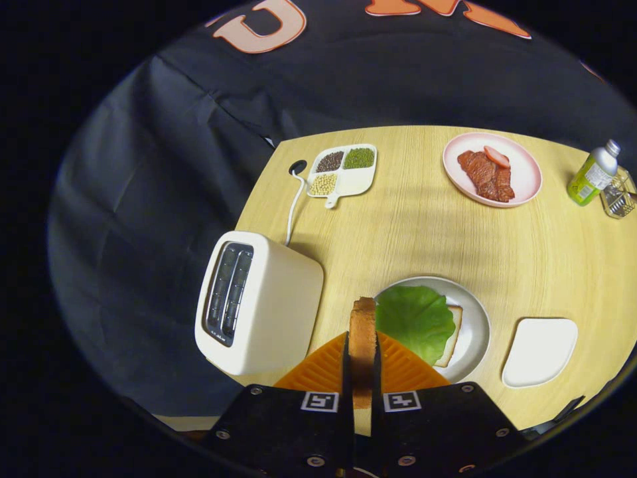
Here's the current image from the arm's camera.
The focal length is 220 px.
What's the distance to the point at (x=249, y=165) from the camera position?
A: 382.1 cm
B: 92.4 cm
C: 187.9 cm
D: 776.9 cm
-> B
I want to know how far the point at (x=249, y=165) is from the point at (x=206, y=163).
A: 14.9 cm
B: 21.4 cm
C: 30.9 cm
D: 44.5 cm
-> B
Along the viewing direction, how far away is the point at (x=202, y=356)?
A: 75.7 cm
B: 162.1 cm
C: 346.9 cm
-> A
Between the point at (x=400, y=363) and the point at (x=221, y=364), how much farther out is the latter?
A: 2.2 cm
B: 7.2 cm
C: 12.8 cm
D: 4.0 cm
-> C
Please determine how far apart the point at (x=249, y=131) and the point at (x=221, y=364) are.
A: 193.2 cm
B: 22.8 cm
C: 94.7 cm
D: 46.5 cm
-> C
Give me the range from the camera to the point at (x=206, y=163).
A: 78.9 cm
B: 122.2 cm
-> A
How far is the point at (x=428, y=338) from where the picture was taken?
A: 172.6 cm
B: 46.8 cm
C: 24.4 cm
D: 89.9 cm
-> C
